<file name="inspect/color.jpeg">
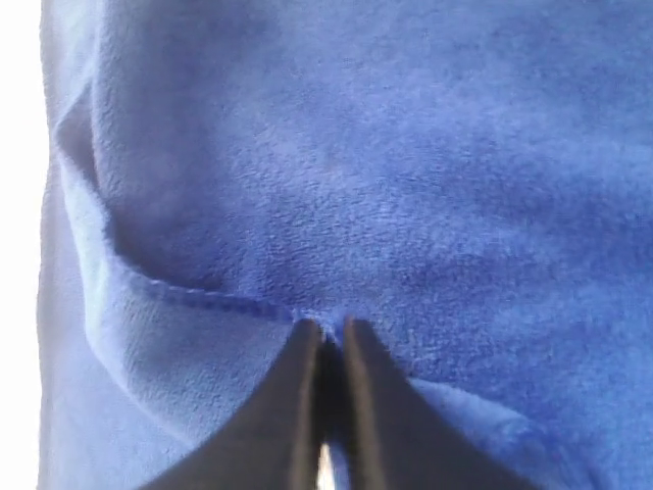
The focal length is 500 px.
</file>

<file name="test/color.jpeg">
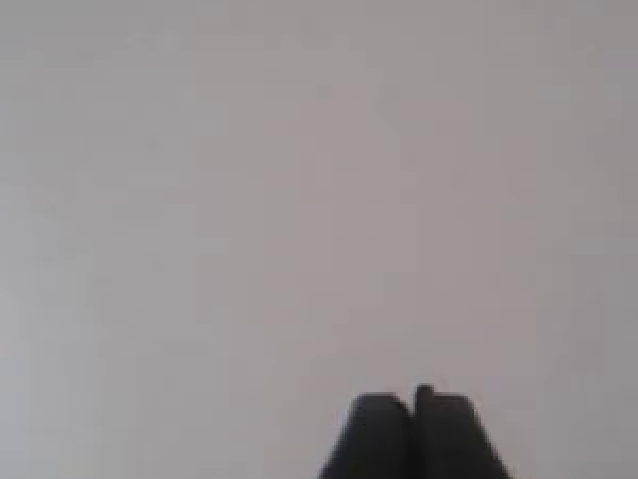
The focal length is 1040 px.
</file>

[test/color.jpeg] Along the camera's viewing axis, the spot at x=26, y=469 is 26.9 cm out.
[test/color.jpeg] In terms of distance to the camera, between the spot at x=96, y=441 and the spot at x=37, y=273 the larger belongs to the spot at x=37, y=273.
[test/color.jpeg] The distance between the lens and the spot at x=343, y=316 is 29.1 cm.
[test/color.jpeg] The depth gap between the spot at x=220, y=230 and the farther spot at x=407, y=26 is 6.3 cm.
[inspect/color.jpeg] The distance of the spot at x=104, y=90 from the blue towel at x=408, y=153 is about 9.7 cm.
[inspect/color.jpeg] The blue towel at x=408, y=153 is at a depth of 13.7 cm.
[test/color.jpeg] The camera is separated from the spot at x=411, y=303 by 29.2 cm.
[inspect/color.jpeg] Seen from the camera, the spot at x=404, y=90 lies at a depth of 13.9 cm.
